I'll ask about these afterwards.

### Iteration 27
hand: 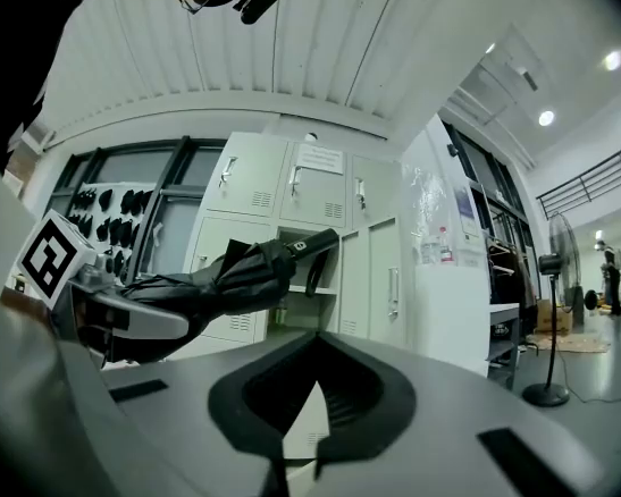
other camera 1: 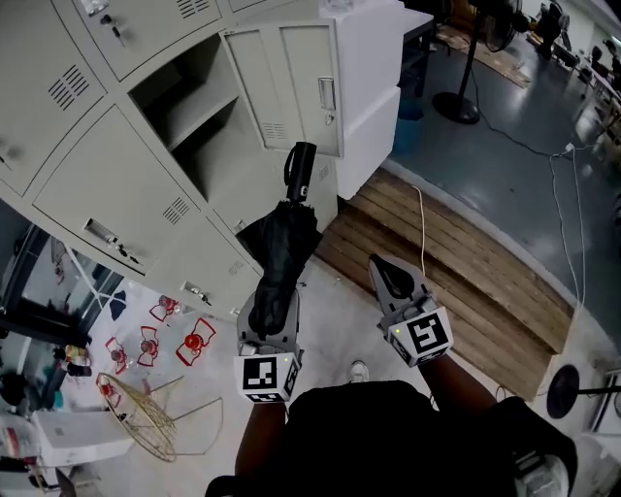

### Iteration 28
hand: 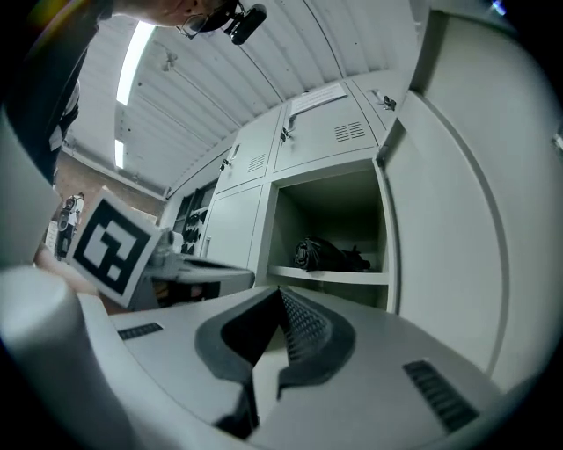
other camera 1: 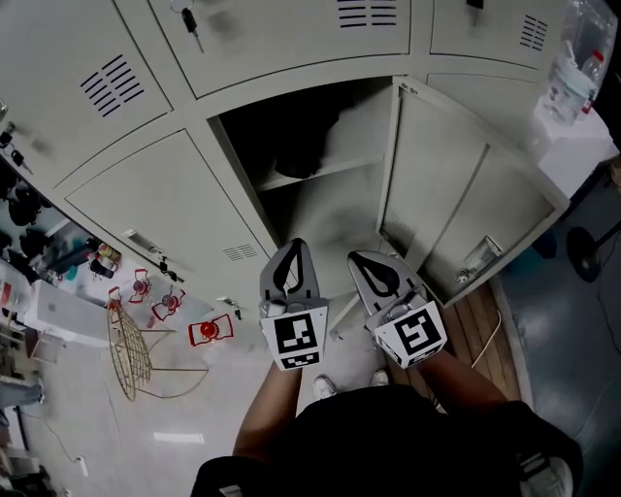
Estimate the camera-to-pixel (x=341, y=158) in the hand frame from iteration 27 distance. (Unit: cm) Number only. 77
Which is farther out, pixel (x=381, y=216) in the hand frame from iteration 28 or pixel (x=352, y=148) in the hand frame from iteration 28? pixel (x=381, y=216) in the hand frame from iteration 28
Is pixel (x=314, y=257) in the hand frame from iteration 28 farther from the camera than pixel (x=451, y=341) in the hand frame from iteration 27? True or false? false
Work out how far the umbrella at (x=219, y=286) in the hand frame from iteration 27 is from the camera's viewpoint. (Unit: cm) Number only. 17
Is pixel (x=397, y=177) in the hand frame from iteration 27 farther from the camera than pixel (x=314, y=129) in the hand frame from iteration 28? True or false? true
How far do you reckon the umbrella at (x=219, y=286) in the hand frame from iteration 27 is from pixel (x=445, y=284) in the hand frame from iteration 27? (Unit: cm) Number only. 78
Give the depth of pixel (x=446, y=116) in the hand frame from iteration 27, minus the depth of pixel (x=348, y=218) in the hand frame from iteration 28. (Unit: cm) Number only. 202
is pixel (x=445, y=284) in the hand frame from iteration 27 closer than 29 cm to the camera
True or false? false
